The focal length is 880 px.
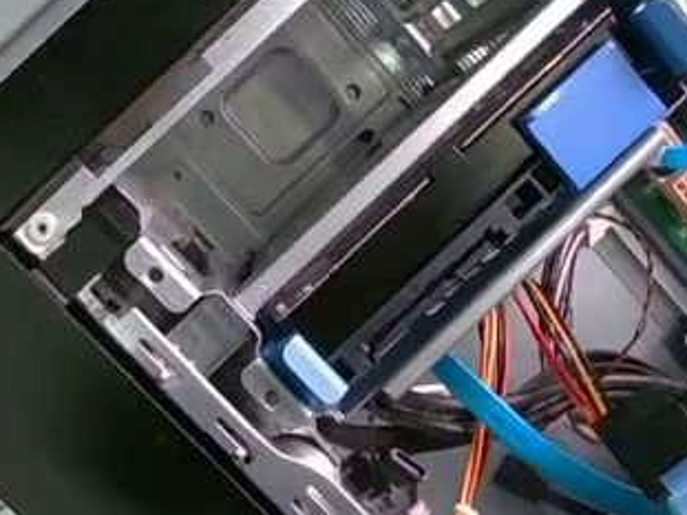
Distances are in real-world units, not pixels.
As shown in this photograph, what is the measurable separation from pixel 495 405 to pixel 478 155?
77 mm

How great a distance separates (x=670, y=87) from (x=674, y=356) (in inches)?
7.53

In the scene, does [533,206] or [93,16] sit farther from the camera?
[533,206]

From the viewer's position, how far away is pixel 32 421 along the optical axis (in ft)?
0.543

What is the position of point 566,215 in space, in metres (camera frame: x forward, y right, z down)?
(0.203, 0.051, -0.010)

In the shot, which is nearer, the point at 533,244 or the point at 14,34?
the point at 533,244

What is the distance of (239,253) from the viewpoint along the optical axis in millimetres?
335

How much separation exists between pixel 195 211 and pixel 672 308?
0.642 feet

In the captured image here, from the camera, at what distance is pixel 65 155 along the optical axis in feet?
0.532

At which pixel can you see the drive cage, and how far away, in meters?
(252, 144), 0.336 meters

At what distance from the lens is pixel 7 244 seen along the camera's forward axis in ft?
0.542

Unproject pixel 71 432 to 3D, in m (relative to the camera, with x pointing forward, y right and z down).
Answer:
(0.167, -0.053, 0.034)

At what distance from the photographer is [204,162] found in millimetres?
333

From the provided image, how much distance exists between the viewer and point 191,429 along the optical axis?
17.5 cm

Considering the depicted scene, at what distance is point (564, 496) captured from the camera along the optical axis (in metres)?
0.360

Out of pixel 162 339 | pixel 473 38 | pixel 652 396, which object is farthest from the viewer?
pixel 473 38

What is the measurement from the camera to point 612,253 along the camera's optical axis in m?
0.355

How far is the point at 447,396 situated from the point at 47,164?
158 mm
